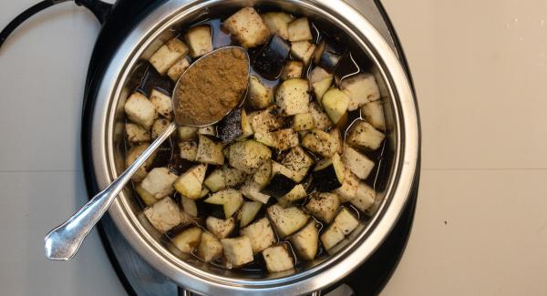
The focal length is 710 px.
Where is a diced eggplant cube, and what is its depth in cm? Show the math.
Location: (247, 27)
Edges: (230, 16), (267, 40)
Span in the image = √((267 − 230)² + (40 − 16)²) = 44 px
True span ≈ 3.1 cm
Distance = focal length × true span / span in the image = 710 × 3.1 / 44 = 50.0 cm
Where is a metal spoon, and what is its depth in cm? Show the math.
Location: (105, 198)
Edges: (48, 258), (243, 50)
Span in the image = √((243 − 48)² + (258 − 50)²) = 285 px
True span ≈ 18.4 cm
Distance = focal length × true span / span in the image = 710 × 18.4 / 285 = 45.8 cm
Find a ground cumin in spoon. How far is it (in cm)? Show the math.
Location: (211, 87)
Edges: (178, 123), (244, 52)
Span in the image = √((244 − 178)² + (123 − 52)²) = 97 px
True span ≈ 6.8 cm
Distance = focal length × true span / span in the image = 710 × 6.8 / 97 = 49.8 cm
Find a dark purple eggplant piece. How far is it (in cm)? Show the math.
Location: (272, 58)
Edges: (262, 76), (282, 38)
Span in the image = √((282 − 262)² + (76 − 38)²) = 43 px
True span ≈ 3.0 cm
Distance = focal length × true span / span in the image = 710 × 3.0 / 43 = 49.5 cm
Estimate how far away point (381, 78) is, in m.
0.497
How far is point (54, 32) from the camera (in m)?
0.556
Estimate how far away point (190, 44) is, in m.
0.502
